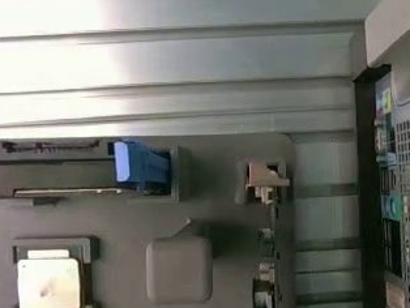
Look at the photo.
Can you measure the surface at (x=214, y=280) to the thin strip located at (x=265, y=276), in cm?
distance from the surface at (x=214, y=280) to the thin strip located at (x=265, y=276) is roughly 7.6 cm

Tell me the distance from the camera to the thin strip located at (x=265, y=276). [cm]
Looking through the camera, the thin strip located at (x=265, y=276) is about 30.1 cm away.

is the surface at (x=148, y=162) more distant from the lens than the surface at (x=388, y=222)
no

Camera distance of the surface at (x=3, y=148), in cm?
The camera is separated from the surface at (x=3, y=148) by 22.9 cm.

